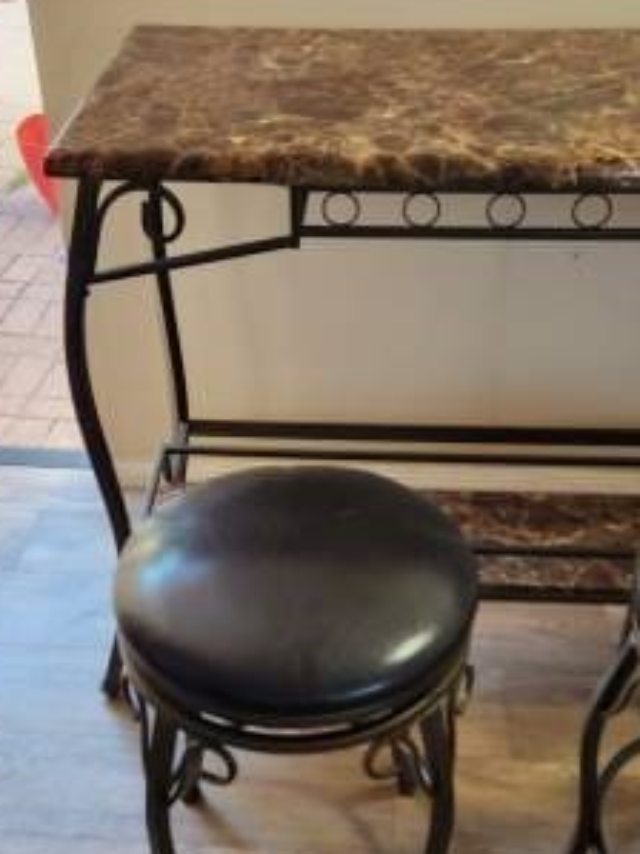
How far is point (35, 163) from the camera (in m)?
2.866
